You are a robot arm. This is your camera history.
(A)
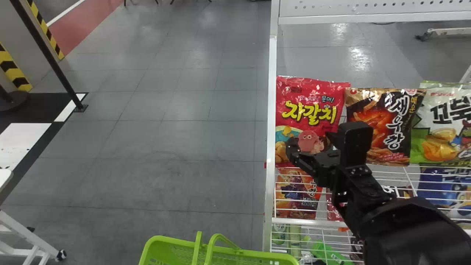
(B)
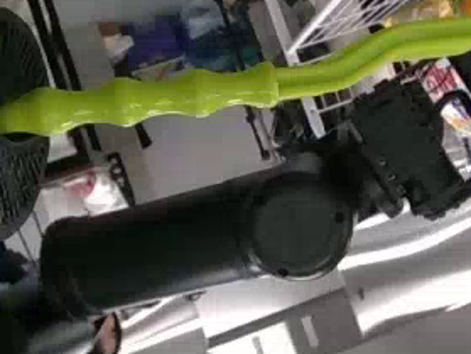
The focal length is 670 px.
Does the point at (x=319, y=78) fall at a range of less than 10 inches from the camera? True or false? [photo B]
True

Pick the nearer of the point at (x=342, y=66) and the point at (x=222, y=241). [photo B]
point at (x=342, y=66)

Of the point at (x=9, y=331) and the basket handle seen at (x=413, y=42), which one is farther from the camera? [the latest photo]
point at (x=9, y=331)

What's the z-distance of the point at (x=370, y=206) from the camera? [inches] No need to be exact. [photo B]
17

